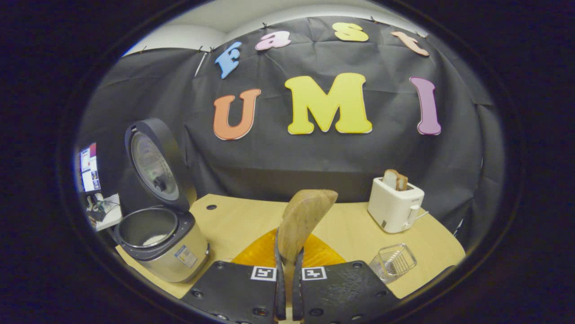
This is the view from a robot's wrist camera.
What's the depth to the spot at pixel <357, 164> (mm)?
around 558 mm
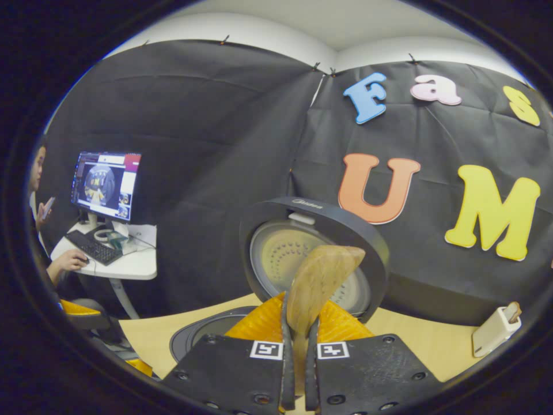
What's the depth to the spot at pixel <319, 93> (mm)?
around 992 mm
